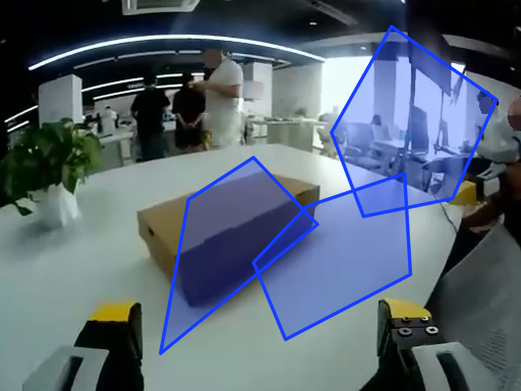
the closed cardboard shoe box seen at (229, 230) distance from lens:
26.3 centimetres
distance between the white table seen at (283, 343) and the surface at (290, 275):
12.3 centimetres
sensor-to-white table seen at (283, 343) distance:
20.7 centimetres
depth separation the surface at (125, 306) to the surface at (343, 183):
63.7 centimetres
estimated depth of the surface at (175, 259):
21.4 centimetres
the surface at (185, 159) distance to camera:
102.7 centimetres
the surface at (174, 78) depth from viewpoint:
538.7 centimetres
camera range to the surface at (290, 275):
31.8 centimetres
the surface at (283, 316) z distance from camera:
24.5 centimetres
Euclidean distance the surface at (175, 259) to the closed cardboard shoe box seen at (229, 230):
7.7 centimetres
